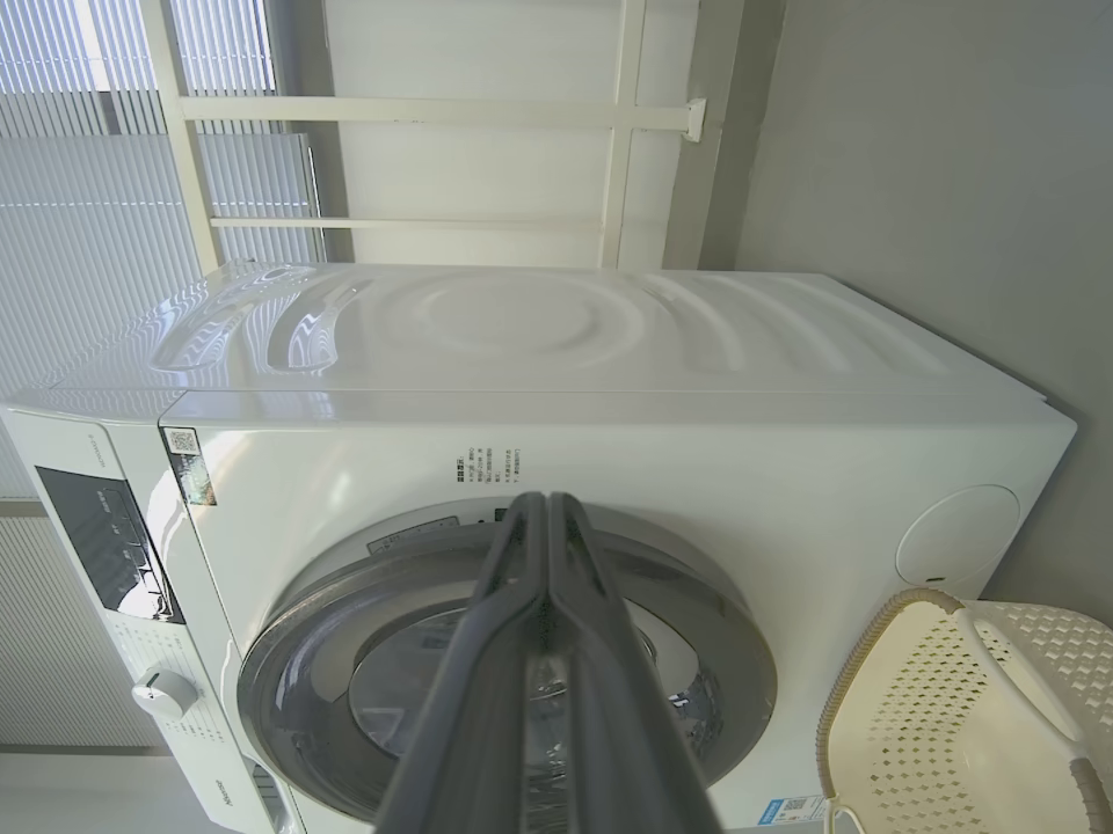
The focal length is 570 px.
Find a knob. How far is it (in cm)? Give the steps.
Pixel: (166, 693)
Edges: (142, 674), (183, 711)
Size in pixels = sqrt((183 - 142)**2 + (711 - 674)**2) = 55 px
Actual size ~ 5.1 cm
Distance from the camera = focal length * actual size / size in pixels = 570 * 5.1 / 55 = 52.9 cm
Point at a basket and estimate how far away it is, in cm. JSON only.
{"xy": [1006, 728], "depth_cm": 48.8}
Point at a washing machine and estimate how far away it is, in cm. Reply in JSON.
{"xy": [284, 450], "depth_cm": 37.9}
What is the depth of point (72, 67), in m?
0.938
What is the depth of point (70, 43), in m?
0.921
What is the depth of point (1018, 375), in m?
0.467
